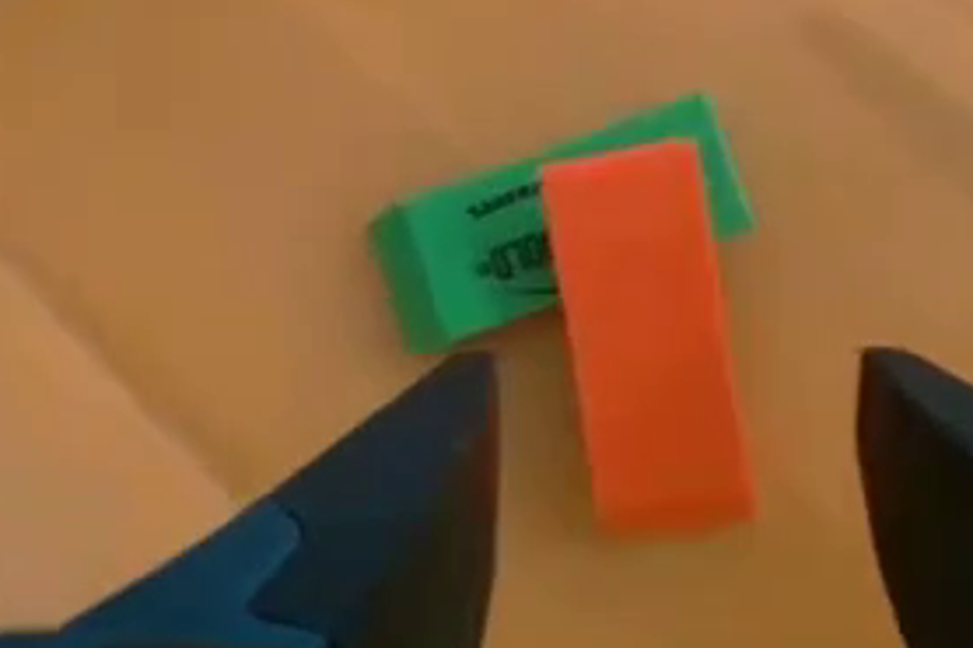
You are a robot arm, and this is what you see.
If the camera photo were rotated 180 degrees, which side of the orange-red eraser seen at (628,215) would the green eraser seen at (460,236) appear on: left or right? Right
If the green eraser seen at (460,236) were nudged slightly to the right from the camera's view, would the green eraser seen at (460,236) and the orange-red eraser seen at (628,215) end up closer together or further apart? Closer together
